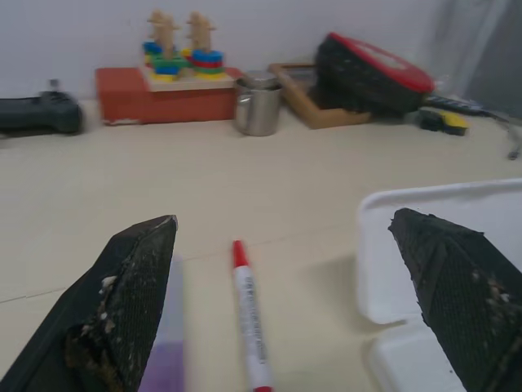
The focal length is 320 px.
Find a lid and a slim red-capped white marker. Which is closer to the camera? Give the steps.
Lid: pixel (256, 79), depth ≈ 46.0 cm
Slim red-capped white marker: pixel (258, 367), depth ≈ 20.1 cm
Depths: 20.1 < 46.0
Closer to the camera: slim red-capped white marker
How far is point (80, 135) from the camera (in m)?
0.449
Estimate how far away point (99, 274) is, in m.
0.066
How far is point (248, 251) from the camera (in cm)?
28.9
